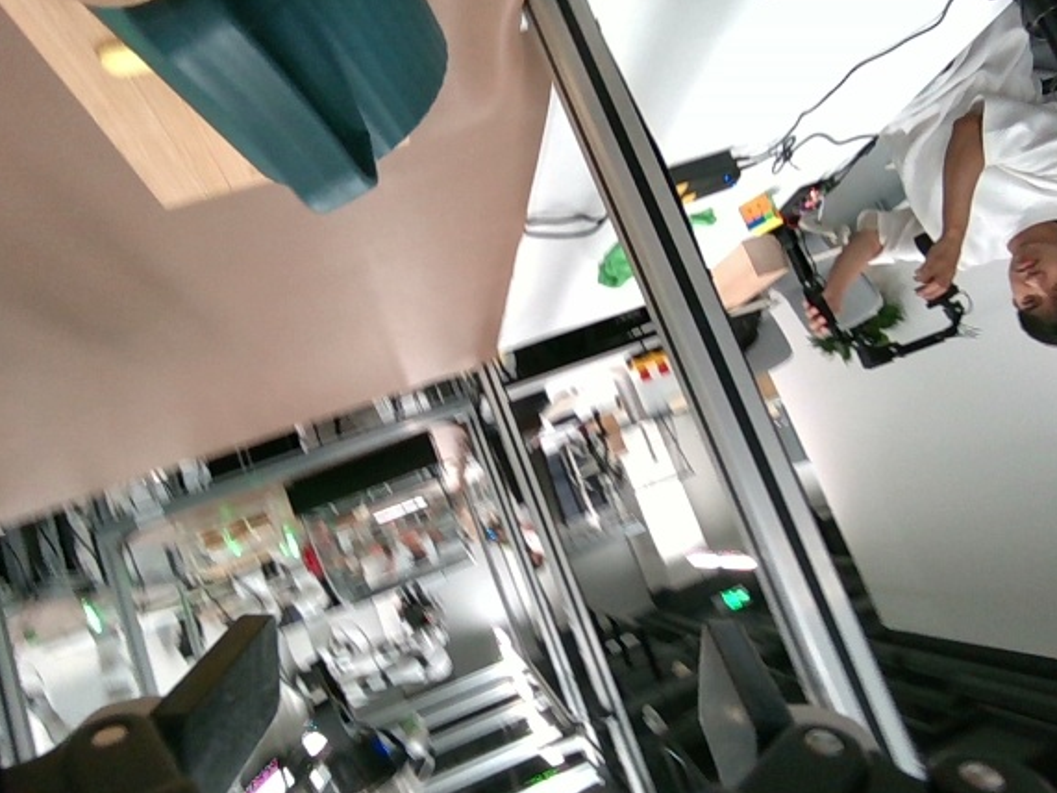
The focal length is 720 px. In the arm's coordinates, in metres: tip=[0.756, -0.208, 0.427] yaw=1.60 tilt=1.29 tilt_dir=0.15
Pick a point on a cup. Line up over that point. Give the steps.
Cup: at (291, 47)
Going straight down, the gripper lands at: (314, 192)
Offset right in the picture: about 0.010 m (measured parallel to the ground, though from here the point appears left of the landing spot)
Offset up in the picture: about 0.018 m
Picture right, in the arm's axes = (cos(yaw), sin(yaw)) = (cos(1.60), sin(1.60)) = (-0.029, 1.000)
Picture up, in the arm's axes = (-sin(yaw), cos(yaw)) = (-1.000, -0.029)
Move = offset right * picture right + offset up * picture up = 0.010 * (-0.029, 1.000) + 0.018 * (-1.000, -0.029) = (-0.018, 0.009) m
Target = tip + move = (0.756, -0.208) + (-0.018, 0.009) = (0.738, -0.199) m
Length of the move = sqrt((-0.018)^2 + 0.009^2) = 0.02012 m
Lined up before the move (within 0.02 m)? 0.02012 >= 0.02, so no
